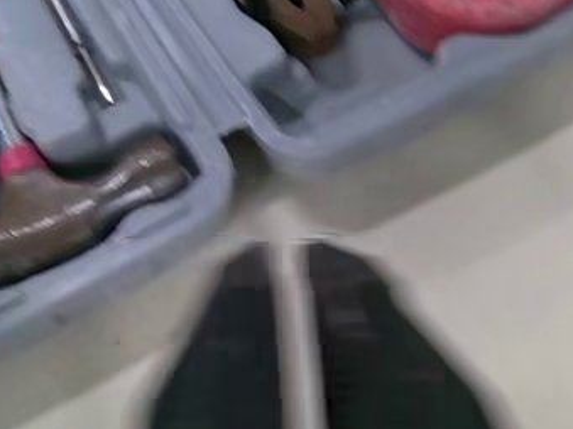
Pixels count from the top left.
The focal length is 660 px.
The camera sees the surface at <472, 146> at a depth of 17.8 cm.
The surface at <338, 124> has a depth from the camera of 16.3 cm.
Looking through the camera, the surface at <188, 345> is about 7.5 cm away.
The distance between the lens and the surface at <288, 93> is 17.6 cm.
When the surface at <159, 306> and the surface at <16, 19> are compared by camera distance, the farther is the surface at <16, 19>.
